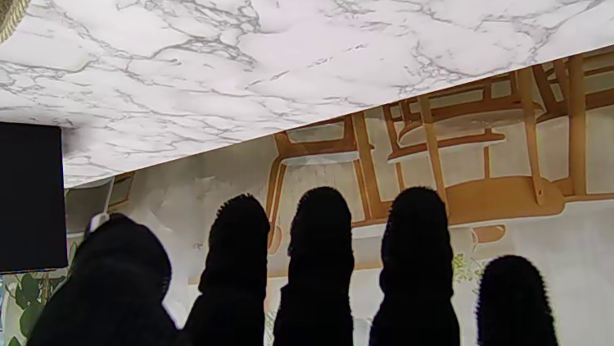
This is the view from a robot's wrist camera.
Is the spot at (24,191) more in the foreground than the spot at (493,111)? True or false? True
Is the spot at (181,243) more in the foreground than the spot at (500,178)? True or false? False
Is the spot at (530,6) more in the foreground than the spot at (47,282)? True or false? True
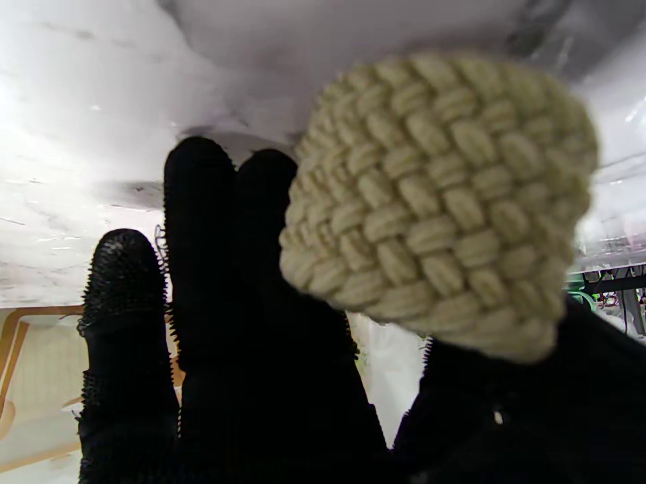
Is the spot at (7,370) more in the foreground than the spot at (444,163)? True or false? False
Is the spot at (116,157) more in the foreground than the spot at (206,68)? True or false? False
Is the spot at (497,255) more in the foreground than the spot at (104,139)? True or false? True
